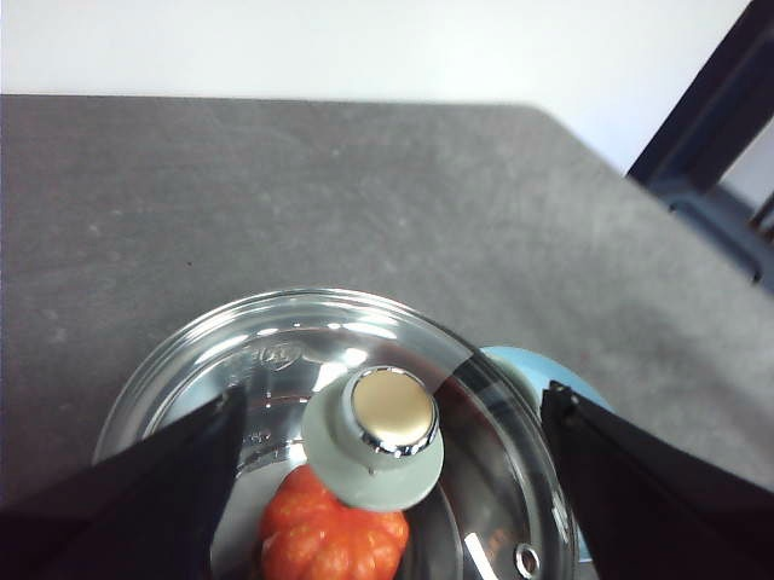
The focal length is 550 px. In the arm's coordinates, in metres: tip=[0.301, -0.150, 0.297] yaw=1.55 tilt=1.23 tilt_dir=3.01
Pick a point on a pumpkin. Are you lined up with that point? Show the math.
Pumpkin: pixel (333, 537)
Going straight down, the gripper lands: below the picture
Gap right in the picture ~ 0.020 m
Gap up in the picture ~ 0.046 m
Picture right, in the arm's axes = (cos(yaw), sin(yaw)) = (cos(1.55), sin(1.55)) = (0.021, 1.000)
Picture up, in the arm's axes = (-sin(yaw), cos(yaw)) = (-1.000, 0.021)
Move = gap right * picture right + gap up * picture up = 0.020 * (0.021, 1.000) + 0.046 * (-1.000, 0.021) = (-0.046, 0.021) m
New position = tip + move = (0.301, -0.150) + (-0.046, 0.021) = (0.255, -0.129) m
Length of the move = sqrt((-0.046)**2 + 0.021**2) = 0.051 m
Lined up (within 0.02 m)? 0.051 >= 0.02, so no
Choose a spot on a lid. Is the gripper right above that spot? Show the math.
Lid: pixel (328, 412)
Going straight down, the gripper lands: below the picture
Gap right in the picture ~ 0.000 m
Gap up in the picture ~ 0.069 m
Picture right, in the arm's axes = (cos(yaw), sin(yaw)) = (cos(1.55), sin(1.55)) = (0.021, 1.000)
Picture up, in the arm's axes = (-sin(yaw), cos(yaw)) = (-1.000, 0.021)
Move = gap right * picture right + gap up * picture up = 0.000 * (0.021, 1.000) + 0.069 * (-1.000, 0.021) = (-0.069, 0.001) m
New position = tip + move = (0.301, -0.150) + (-0.069, 0.001) = (0.232, -0.149) m
Length of the move = sqrt((-0.069)**2 + 0.001**2) = 0.069 m
Lined up (within 0.02 m)? 0.069 >= 0.02, so no
